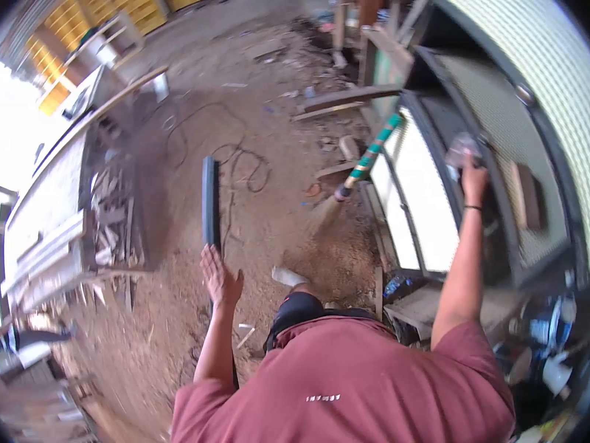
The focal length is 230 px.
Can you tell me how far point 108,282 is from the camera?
1.302 m

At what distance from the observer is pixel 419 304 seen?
0.961m

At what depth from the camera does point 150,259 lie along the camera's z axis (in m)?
1.488

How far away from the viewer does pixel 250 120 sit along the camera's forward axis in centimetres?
171.6

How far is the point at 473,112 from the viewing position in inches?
12.54

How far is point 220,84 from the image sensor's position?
183.1 cm

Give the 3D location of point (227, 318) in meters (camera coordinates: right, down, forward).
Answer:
(-0.179, 0.256, 0.544)

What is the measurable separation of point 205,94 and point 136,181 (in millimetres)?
1047

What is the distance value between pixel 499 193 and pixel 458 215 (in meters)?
0.183

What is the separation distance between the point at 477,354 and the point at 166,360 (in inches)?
74.09

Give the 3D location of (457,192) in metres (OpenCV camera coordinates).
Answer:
(0.411, -0.077, 0.463)

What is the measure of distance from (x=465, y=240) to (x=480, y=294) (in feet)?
0.392

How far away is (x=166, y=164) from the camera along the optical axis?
168.9 cm

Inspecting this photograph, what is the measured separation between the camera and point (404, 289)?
4.294 feet

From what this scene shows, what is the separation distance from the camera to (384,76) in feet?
3.605

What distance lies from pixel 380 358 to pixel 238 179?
156.4 centimetres

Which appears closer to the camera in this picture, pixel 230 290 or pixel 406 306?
pixel 230 290

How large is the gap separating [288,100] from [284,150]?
46.6cm

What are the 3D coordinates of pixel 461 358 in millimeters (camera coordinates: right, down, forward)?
(241, 193, 214)
